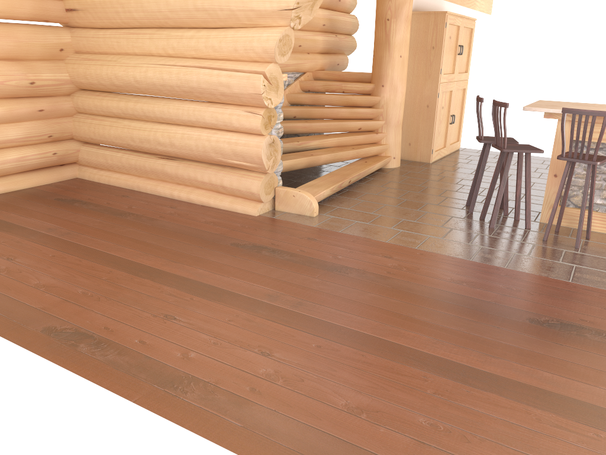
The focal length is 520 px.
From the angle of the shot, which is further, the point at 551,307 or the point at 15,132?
the point at 15,132

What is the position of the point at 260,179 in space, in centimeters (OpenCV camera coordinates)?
(-47, -53, 577)

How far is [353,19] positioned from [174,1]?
4.44 metres

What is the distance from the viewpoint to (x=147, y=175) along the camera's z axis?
6.66 meters

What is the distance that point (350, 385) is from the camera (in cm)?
292

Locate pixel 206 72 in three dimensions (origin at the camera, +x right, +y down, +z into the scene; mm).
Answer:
(-1035, -1666, 5649)

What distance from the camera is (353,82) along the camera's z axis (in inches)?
335

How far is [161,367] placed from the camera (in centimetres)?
303

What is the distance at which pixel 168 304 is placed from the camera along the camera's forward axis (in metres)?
3.78

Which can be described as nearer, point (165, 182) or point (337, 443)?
point (337, 443)

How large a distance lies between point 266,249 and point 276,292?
0.93 m

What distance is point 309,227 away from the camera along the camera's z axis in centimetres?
552

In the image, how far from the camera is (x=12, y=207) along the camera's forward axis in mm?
5897

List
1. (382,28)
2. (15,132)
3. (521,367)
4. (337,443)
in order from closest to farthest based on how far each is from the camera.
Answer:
(337,443), (521,367), (15,132), (382,28)

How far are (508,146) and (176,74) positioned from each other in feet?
12.1

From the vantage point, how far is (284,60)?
5515 mm

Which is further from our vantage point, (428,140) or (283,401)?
(428,140)

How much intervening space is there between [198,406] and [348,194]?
448 centimetres

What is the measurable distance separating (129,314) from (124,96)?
3.86 m

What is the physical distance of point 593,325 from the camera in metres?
3.65

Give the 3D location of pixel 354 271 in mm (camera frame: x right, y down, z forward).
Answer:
(437, 372, 4432)

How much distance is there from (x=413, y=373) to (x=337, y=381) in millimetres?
463

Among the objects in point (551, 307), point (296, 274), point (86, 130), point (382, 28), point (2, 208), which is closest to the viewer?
point (551, 307)
